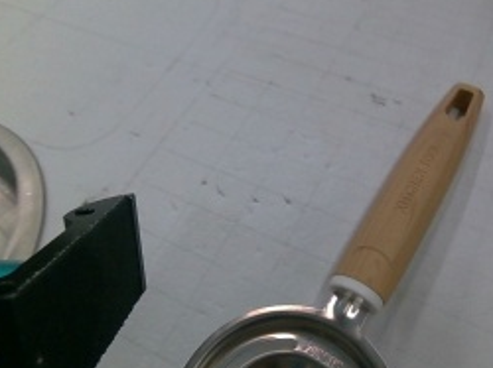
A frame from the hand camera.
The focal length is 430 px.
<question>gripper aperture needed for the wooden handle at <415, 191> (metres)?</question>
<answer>0.022 metres.</answer>
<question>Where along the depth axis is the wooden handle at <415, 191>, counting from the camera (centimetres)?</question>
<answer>16.8 centimetres.</answer>
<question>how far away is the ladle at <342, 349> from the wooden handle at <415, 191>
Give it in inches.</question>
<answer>2.6 inches.</answer>
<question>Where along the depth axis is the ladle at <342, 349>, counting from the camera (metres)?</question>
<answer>0.144 metres.</answer>
